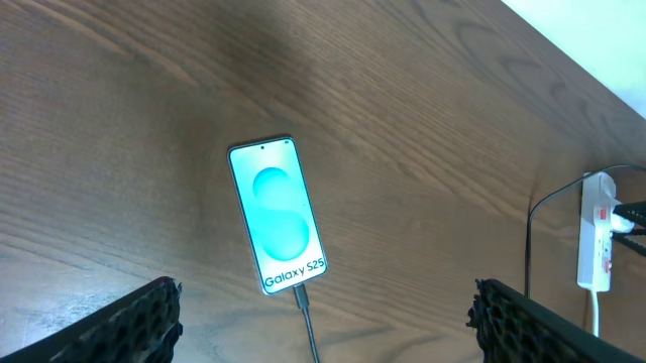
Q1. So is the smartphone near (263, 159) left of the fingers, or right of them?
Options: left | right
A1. left

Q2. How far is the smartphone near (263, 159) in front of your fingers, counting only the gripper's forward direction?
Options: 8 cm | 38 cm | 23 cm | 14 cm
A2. 23 cm

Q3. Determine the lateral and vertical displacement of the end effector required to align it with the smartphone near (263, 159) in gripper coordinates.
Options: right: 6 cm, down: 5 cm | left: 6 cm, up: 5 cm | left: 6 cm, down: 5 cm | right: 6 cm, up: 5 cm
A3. left: 6 cm, down: 5 cm

